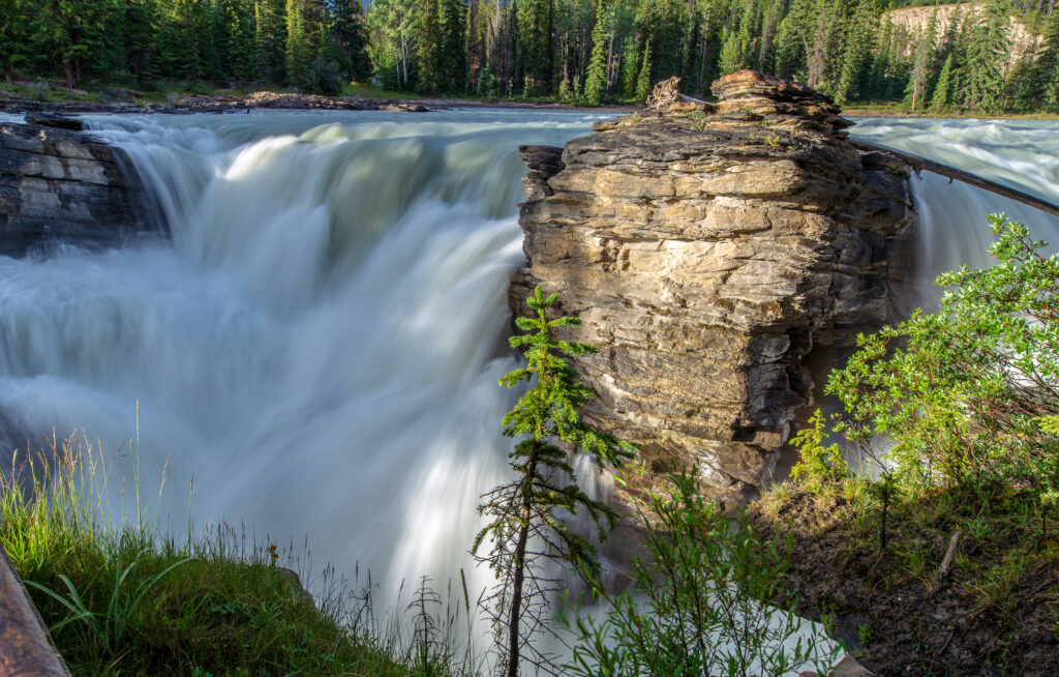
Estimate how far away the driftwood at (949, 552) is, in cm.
349.2
